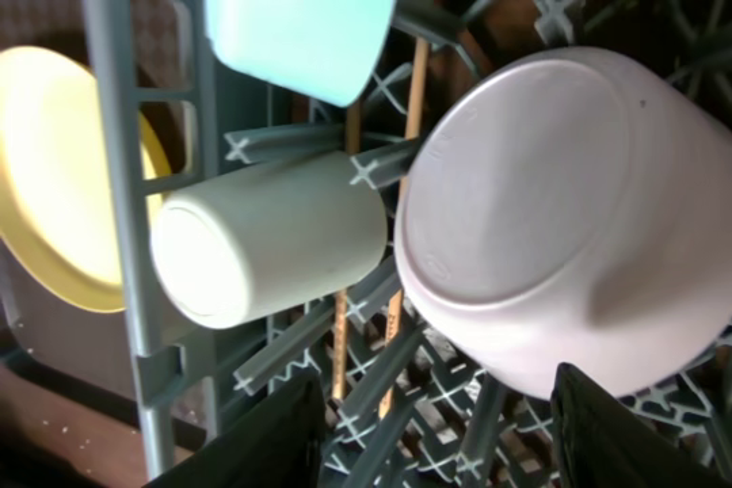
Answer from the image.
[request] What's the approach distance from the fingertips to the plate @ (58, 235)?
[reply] 247 mm
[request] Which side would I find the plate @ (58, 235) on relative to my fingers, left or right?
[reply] left
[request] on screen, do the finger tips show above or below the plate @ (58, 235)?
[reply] below
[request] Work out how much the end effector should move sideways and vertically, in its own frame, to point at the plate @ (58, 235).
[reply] left: 300 mm, down: 69 mm
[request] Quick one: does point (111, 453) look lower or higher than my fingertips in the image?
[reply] lower
